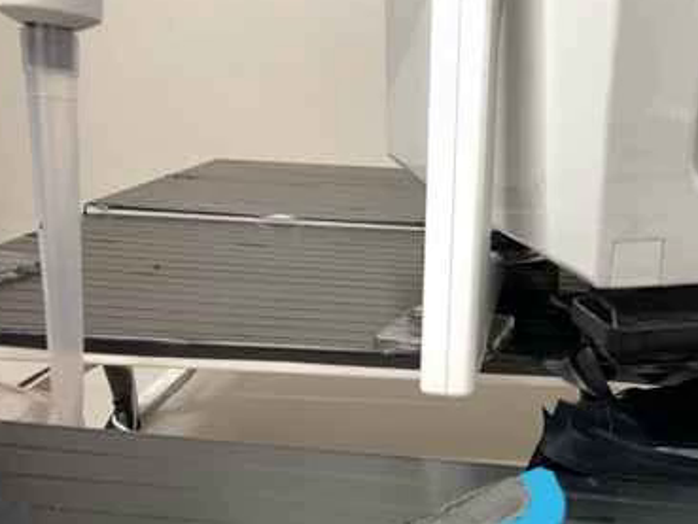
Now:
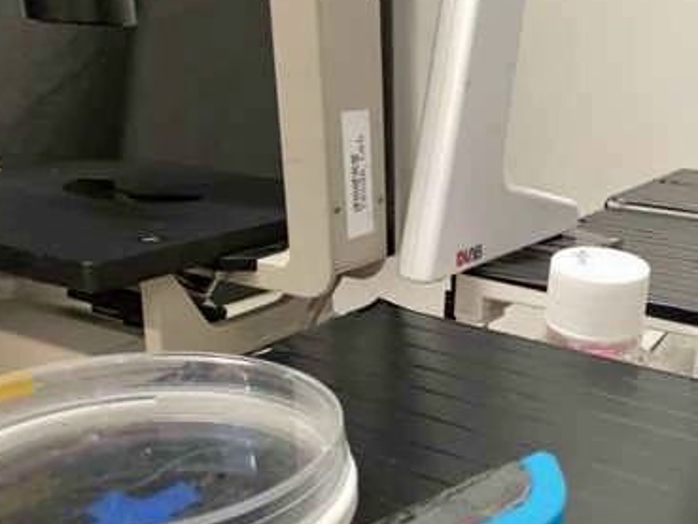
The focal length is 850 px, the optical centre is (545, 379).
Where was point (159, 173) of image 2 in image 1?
out of view
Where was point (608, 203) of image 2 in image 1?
[87, 208]
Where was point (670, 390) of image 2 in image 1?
out of view
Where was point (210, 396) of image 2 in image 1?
out of view
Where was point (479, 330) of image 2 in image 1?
out of view
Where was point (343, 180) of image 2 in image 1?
out of view
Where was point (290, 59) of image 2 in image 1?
out of view
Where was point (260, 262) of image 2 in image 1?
out of view
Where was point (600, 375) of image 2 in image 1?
out of view
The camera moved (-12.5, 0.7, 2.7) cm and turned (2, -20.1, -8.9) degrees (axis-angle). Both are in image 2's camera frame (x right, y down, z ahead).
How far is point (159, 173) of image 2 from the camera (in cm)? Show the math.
Same point in image 1: out of view, so can't triangulate
Depth by eye: about 50.6 cm
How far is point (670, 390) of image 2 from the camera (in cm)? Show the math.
Same point in image 1: out of view, so can't triangulate
Depth by eye: about 29.8 cm
